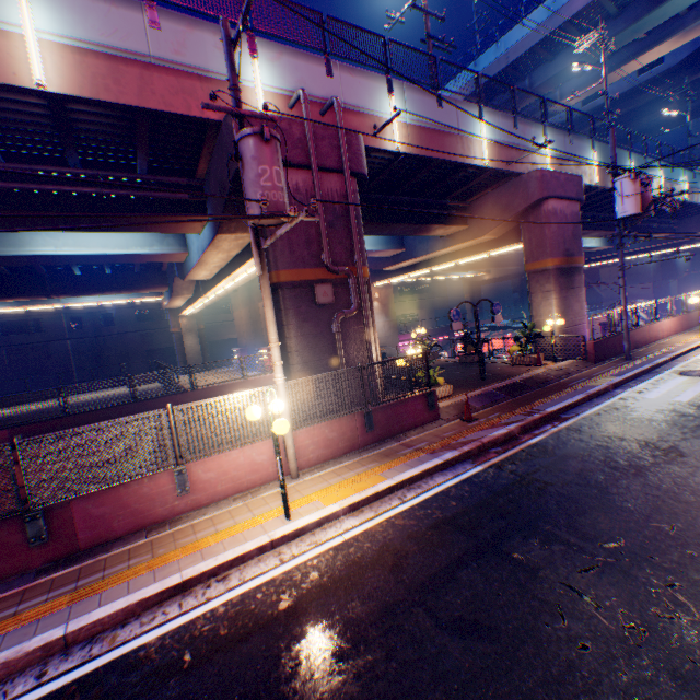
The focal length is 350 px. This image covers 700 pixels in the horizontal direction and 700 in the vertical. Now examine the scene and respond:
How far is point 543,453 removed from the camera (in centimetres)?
816

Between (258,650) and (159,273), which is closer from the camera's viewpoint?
(258,650)

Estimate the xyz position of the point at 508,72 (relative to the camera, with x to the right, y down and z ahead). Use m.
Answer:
(14.89, -26.12, 32.97)

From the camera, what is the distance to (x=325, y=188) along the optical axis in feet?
34.2

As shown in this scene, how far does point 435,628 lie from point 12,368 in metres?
50.3

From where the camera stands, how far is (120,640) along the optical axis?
4.50 meters

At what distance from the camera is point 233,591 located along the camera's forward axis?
5.11 m

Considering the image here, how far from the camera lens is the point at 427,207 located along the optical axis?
60.0ft

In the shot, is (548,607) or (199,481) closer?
(548,607)

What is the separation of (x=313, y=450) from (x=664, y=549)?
21.2ft

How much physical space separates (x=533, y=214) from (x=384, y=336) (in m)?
17.7

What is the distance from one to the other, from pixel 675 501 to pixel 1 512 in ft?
35.8

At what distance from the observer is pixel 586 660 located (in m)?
3.50

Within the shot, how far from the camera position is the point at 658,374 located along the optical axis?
1349cm

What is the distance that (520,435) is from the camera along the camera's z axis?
934 centimetres

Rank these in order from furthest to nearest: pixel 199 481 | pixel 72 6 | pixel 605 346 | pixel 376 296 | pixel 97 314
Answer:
pixel 97 314
pixel 376 296
pixel 605 346
pixel 72 6
pixel 199 481

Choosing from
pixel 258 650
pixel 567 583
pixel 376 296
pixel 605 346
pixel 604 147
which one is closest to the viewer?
pixel 258 650

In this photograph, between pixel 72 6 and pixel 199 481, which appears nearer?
pixel 199 481

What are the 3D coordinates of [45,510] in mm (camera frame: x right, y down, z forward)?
(-5215, 2743, 5992)

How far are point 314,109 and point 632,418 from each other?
13025 millimetres

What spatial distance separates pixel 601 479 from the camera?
6.72m

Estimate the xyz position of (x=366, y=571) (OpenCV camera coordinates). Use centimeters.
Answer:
(25, 325, 514)

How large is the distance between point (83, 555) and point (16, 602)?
979 mm
